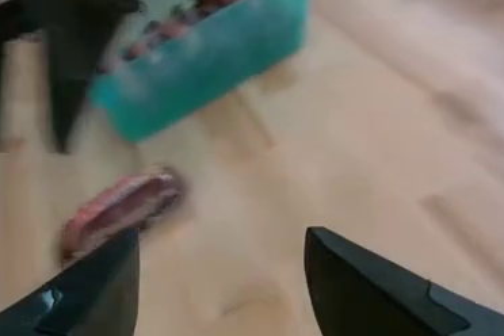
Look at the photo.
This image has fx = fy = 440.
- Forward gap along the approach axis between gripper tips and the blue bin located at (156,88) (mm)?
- approximately 210 mm
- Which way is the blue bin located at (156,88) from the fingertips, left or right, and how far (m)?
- 0.035 m to the left
